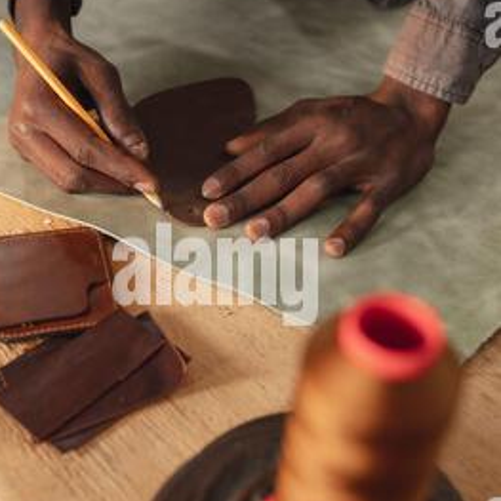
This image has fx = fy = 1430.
### Depth check: which is nearer the camera, the spool of thread or the dark brown leather shape at (88, 380)?
spool of thread

### Which of the brown leather piece at (113, 399) and the yellow pencil is at the front, depth-wise?
brown leather piece

### Give the 3D distance separating the yellow pencil at (61, 92) and the brown leather piece at (113, 399). [meters]
0.258

### Need to know if pixel (492, 122) is further from the camera than pixel (162, 393). Reply YES or NO.
YES

### What is the depth value of the partially made wallet at (46, 282) (meters)?
0.921

### distance camera pixel (492, 484)
[meters]
0.849

### Find the depth of pixel (279, 216). [meters]
1.002

